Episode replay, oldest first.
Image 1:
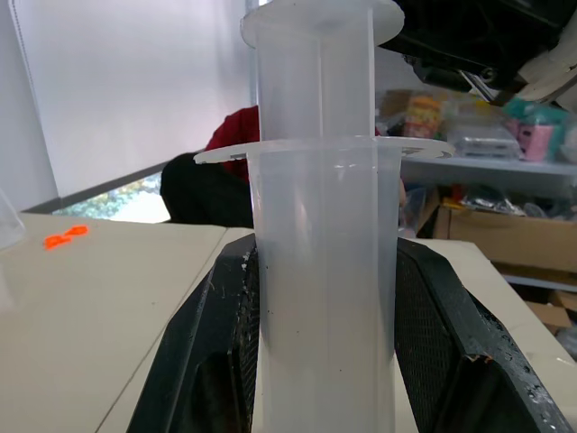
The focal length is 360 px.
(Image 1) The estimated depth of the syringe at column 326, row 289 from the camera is 8.2 cm.
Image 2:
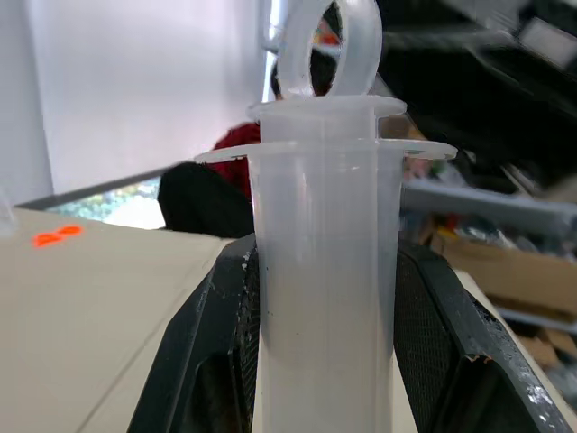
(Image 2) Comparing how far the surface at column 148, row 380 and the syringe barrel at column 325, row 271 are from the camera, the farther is the syringe barrel at column 325, row 271.
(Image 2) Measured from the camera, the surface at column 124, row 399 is 26.7 cm away.
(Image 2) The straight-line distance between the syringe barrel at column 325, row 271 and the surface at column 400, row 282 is 1.9 cm.
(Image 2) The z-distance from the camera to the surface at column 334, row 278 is 8.1 cm.
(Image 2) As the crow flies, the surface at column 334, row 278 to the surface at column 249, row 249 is 2.2 cm.
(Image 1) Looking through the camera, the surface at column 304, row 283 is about 8.3 cm away.
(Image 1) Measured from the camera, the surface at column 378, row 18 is 8.7 cm away.
